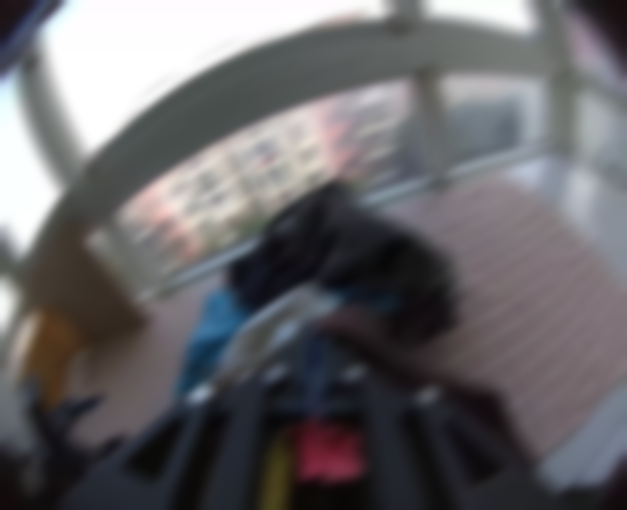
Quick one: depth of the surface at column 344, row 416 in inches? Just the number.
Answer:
2.6
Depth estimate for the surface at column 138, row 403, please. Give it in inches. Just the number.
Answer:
15.8
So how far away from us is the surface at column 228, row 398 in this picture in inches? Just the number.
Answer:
2.8
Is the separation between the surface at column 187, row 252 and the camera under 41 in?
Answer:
Yep
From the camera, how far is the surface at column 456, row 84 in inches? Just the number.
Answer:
16.8
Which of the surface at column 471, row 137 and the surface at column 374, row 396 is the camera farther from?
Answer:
surface at column 471, row 137
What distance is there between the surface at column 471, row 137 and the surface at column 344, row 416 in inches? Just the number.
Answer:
31.0
